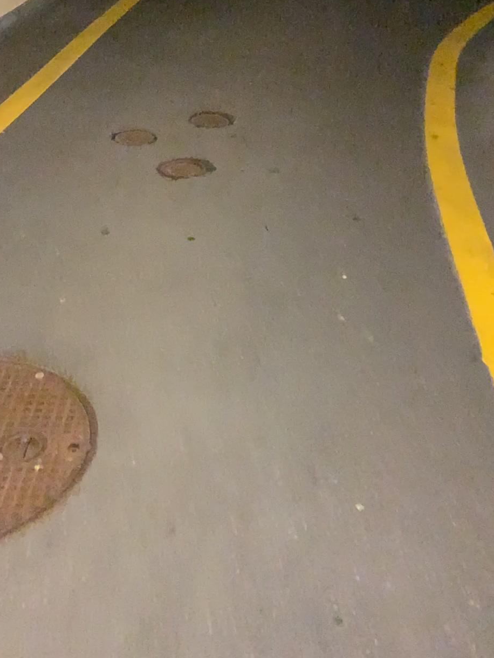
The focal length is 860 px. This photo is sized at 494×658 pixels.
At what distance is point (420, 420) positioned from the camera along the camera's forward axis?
228cm

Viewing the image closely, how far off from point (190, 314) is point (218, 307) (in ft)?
0.33

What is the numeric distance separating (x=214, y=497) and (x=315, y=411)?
1.35 ft

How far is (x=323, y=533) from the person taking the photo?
6.35ft

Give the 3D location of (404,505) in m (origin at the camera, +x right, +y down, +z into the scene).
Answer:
(0.36, 0.40, 2.02)

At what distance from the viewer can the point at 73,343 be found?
101 inches

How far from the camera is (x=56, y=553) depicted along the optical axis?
6.13 feet

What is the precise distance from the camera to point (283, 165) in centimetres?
375

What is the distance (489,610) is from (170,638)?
0.63 meters

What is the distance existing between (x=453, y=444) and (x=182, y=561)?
76 centimetres

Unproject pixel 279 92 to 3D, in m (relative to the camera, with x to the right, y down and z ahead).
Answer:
(0.18, -1.28, 4.58)

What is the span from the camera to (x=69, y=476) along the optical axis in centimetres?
208

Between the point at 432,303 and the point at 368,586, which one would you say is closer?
the point at 368,586

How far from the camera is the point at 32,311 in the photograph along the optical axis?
2706 millimetres

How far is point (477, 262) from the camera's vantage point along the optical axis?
2.67 metres

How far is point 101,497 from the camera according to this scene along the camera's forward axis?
2021mm

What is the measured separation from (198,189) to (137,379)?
132 cm

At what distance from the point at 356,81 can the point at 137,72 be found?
1.24 metres

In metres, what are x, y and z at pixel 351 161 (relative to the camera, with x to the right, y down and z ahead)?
(0.47, -0.74, 3.79)
